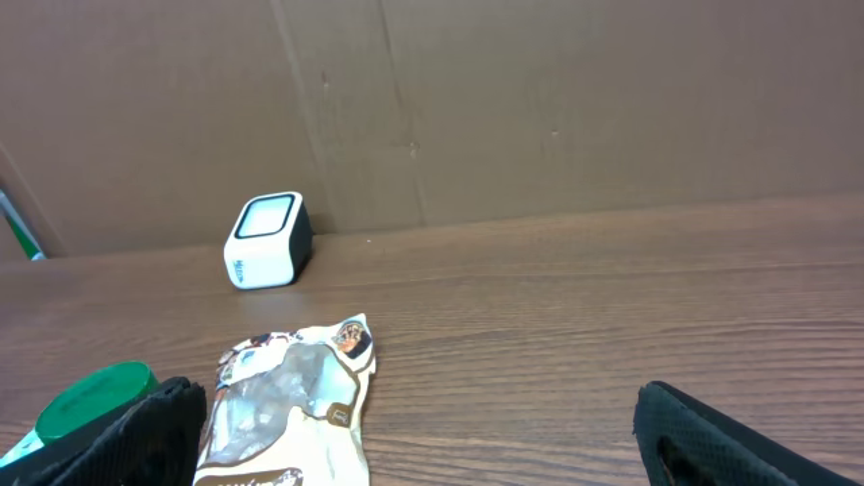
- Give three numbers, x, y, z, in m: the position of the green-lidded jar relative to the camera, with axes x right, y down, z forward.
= (-0.207, 0.096, 0.293)
